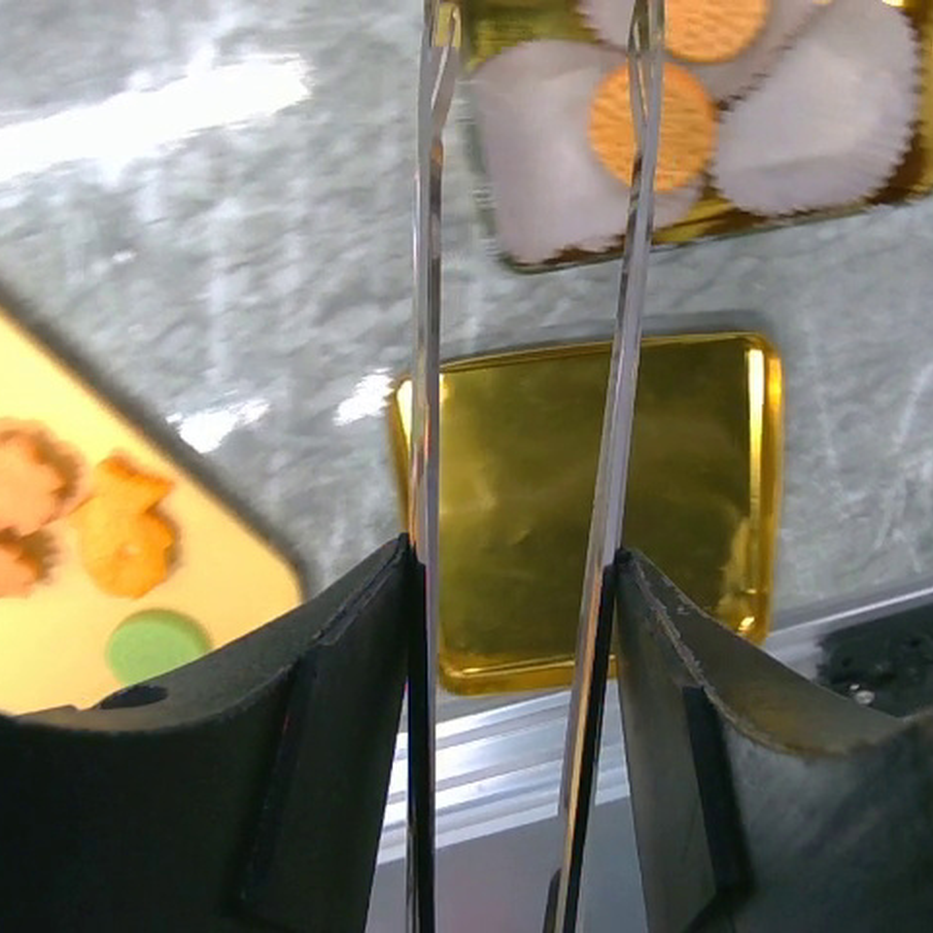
Turn this picture through a full turn: is the yellow tray at pixel [18, 652] then on the right or left of it?

Left

To approach the orange cookie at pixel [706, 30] from its side facing away from the gripper, should you come in from the right or left, in the camera's view?

Right

